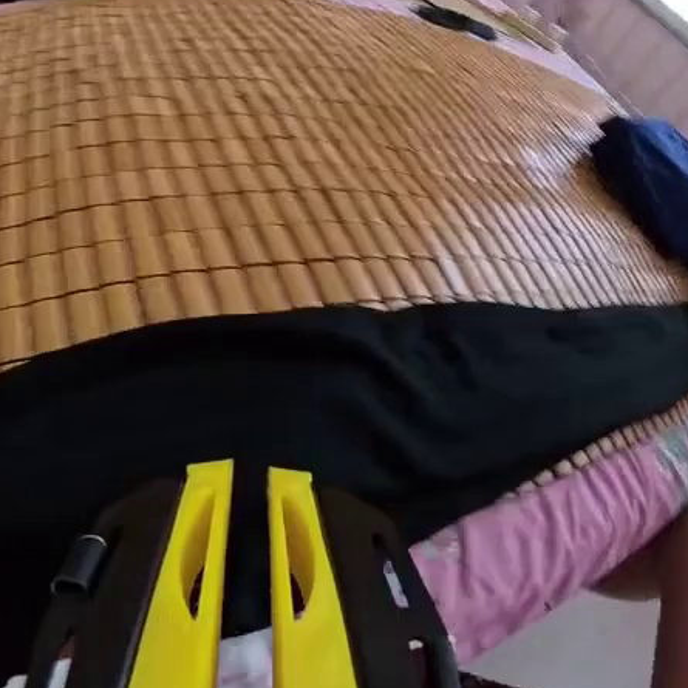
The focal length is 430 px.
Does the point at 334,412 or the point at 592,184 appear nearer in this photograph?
the point at 334,412

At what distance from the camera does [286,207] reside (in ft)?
1.191

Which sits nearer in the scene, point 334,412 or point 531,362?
point 334,412

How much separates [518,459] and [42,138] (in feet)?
1.610

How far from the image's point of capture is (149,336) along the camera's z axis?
0.803ft

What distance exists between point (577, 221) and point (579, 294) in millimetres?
160

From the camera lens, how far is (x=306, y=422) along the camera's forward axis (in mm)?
247

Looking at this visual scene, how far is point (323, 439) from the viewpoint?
0.246m

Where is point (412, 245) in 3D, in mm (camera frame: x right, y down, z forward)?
(61, -89, 394)

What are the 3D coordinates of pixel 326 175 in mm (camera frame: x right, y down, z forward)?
(-11, -160, 409)

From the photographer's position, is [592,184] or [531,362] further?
[592,184]

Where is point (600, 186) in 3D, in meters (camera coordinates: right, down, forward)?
(0.452, -0.295, 0.703)

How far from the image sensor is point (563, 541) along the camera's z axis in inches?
11.98

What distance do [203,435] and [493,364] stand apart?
8.94 inches

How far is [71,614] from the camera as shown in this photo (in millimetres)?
57

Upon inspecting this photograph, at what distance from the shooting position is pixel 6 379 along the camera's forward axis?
205mm

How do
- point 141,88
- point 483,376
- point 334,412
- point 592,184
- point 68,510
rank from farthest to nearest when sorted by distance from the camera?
point 592,184
point 141,88
point 483,376
point 334,412
point 68,510

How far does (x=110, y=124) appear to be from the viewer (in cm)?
36.0

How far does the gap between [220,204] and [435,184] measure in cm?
24.2

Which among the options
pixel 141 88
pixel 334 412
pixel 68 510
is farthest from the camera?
pixel 141 88

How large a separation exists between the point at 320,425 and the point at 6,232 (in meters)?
0.275

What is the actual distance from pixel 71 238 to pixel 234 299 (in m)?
0.131

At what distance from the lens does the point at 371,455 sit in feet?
0.835
